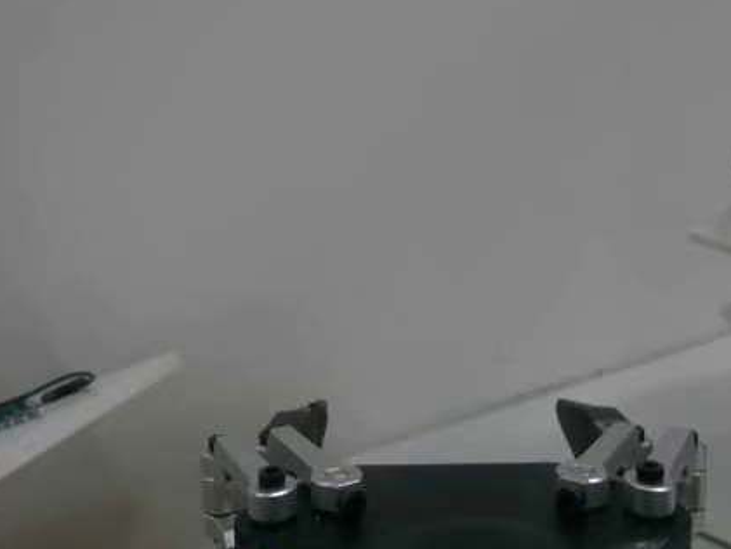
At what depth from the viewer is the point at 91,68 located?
70.7 cm

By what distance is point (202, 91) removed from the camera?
68.9 centimetres

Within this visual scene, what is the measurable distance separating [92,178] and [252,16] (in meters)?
0.280

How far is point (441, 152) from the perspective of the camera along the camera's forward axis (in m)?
0.652

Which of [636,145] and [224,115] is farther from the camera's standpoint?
[224,115]

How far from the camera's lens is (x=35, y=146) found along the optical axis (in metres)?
0.737

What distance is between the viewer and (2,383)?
0.803 m

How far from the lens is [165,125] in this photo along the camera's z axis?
70.4 cm

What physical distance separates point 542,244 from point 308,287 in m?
0.286

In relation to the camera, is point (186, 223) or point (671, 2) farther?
point (186, 223)

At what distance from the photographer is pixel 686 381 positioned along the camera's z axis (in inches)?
22.03

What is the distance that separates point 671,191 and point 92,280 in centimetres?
71.2

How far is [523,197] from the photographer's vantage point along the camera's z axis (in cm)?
64.5

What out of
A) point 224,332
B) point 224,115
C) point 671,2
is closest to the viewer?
point 671,2

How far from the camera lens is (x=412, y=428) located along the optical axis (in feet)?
2.343

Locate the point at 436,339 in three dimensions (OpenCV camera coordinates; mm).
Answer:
(88, 79, 691)

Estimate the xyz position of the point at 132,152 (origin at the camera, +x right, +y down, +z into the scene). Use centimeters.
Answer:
(-28.0, -14.8, 71.7)

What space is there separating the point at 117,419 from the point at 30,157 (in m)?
0.351

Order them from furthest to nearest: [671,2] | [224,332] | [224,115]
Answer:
[224,332] → [224,115] → [671,2]

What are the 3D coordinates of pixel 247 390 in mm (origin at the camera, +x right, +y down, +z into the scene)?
(-149, 148, 746)

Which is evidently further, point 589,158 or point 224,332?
point 224,332

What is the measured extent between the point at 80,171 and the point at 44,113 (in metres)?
0.080

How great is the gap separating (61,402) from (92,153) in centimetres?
31.5
